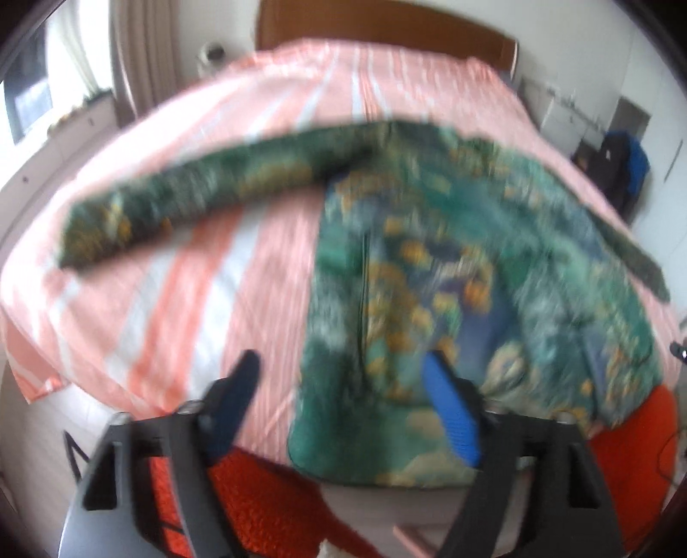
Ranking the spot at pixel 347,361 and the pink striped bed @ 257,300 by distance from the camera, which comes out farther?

The pink striped bed @ 257,300 is further.

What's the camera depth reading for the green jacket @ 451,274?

The green jacket @ 451,274 sits about 21.1 cm away.

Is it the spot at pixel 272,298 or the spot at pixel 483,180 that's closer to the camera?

The spot at pixel 272,298 is closer.

